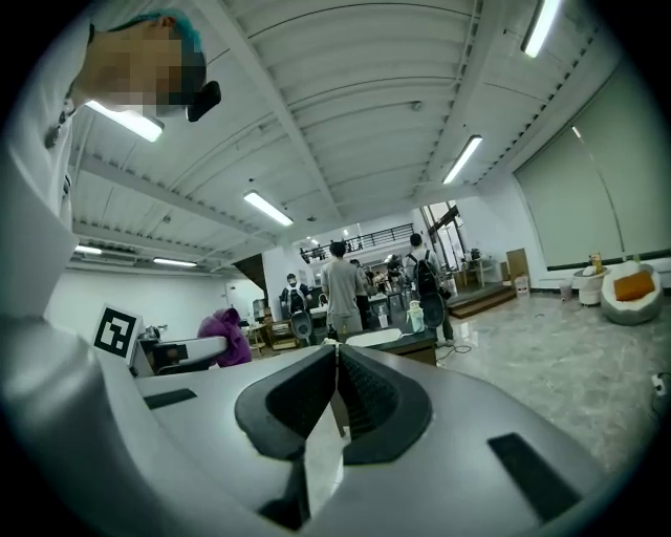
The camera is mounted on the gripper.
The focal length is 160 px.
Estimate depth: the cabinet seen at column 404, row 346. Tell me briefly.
The z-distance from the camera to the cabinet seen at column 404, row 346 is 0.92 metres.
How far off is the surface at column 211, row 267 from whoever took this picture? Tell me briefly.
The camera is separated from the surface at column 211, row 267 by 4.28 metres.
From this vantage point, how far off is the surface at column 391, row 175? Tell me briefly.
The surface at column 391, row 175 lies at roughly 2.60 metres from the camera.
